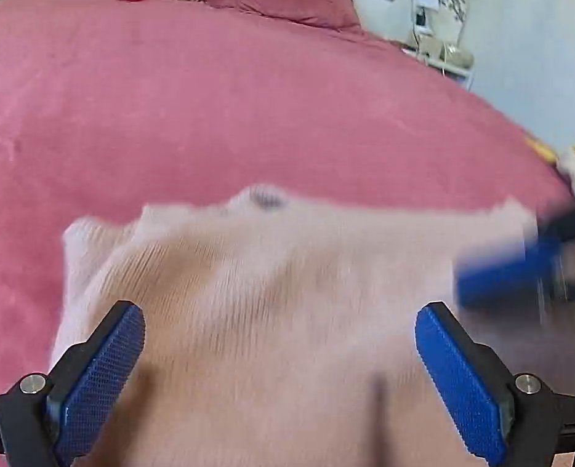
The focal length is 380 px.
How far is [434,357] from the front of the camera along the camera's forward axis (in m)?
0.100

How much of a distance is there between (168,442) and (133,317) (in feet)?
0.168

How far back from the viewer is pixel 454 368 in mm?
87

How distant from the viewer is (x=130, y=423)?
0.118m

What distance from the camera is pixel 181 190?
290mm

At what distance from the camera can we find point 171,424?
123 mm

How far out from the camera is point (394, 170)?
1.345 ft

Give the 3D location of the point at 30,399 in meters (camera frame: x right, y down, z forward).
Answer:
(-0.055, 0.038, 0.062)

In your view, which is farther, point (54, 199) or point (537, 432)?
point (54, 199)

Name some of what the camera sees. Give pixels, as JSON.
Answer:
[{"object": "peach knit garment", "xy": [253, 263]}, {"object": "pink bed", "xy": [93, 122]}, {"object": "bedside table", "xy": [458, 71]}]

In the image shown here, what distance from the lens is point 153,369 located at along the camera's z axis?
0.445 ft

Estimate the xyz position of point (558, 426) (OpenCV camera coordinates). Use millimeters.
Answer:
(55, 41, 54)

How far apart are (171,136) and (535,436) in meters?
0.365

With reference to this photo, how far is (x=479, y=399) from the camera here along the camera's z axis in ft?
0.236

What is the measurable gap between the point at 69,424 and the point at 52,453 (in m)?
0.013

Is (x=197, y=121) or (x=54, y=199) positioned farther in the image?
(x=197, y=121)

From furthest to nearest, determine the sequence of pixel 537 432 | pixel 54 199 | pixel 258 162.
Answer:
pixel 258 162, pixel 54 199, pixel 537 432

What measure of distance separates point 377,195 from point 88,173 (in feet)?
0.868
